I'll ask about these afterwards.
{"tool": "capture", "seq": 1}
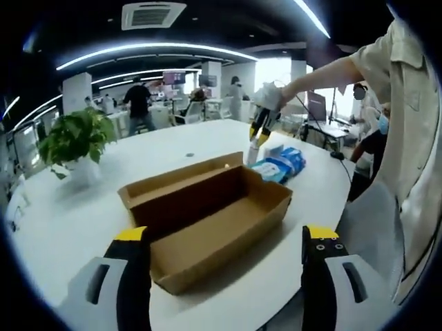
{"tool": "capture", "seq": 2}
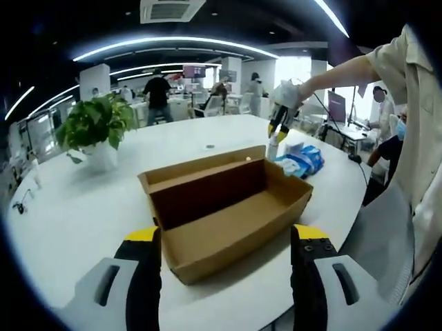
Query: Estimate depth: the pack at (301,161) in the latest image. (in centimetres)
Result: 47.2
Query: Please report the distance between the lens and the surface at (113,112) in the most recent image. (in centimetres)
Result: 40.6
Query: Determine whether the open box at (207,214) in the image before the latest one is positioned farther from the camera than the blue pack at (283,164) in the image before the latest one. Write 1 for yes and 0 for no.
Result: 0
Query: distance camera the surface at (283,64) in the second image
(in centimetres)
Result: 441.1
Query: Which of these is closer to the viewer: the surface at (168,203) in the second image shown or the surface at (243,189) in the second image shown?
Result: surface at (168,203) in the second image shown
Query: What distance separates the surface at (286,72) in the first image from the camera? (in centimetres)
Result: 417.7
